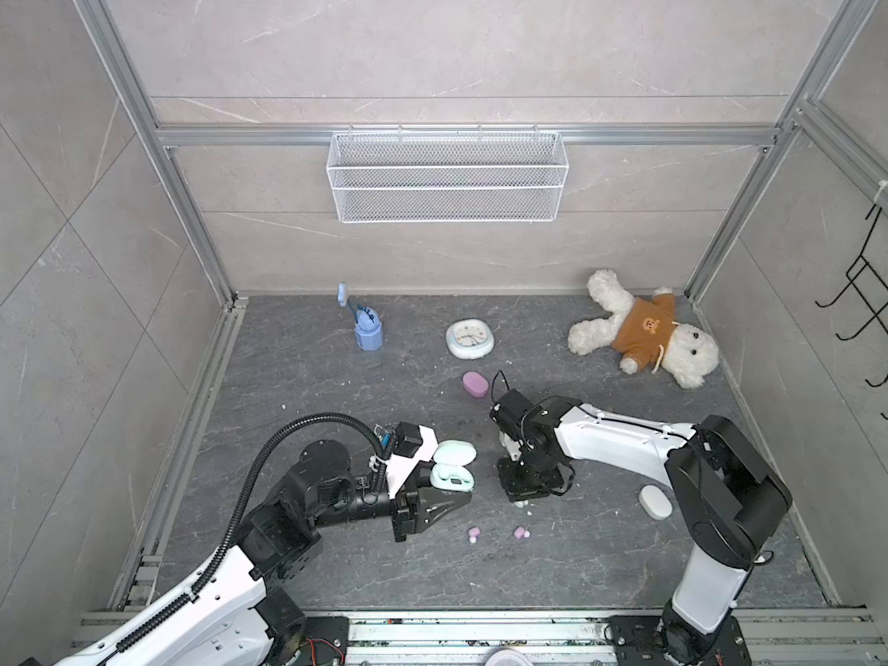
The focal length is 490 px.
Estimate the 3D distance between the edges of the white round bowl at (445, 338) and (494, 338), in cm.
11.1
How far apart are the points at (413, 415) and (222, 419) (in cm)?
39.3
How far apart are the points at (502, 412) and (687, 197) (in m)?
0.672
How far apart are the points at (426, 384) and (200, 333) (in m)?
0.576
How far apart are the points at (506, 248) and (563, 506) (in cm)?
59.3
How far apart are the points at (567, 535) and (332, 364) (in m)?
0.596
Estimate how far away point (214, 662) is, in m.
0.568
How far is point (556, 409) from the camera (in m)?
0.694
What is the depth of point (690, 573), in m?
0.596
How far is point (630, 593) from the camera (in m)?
0.800
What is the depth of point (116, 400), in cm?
84.8
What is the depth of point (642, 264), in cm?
121.2
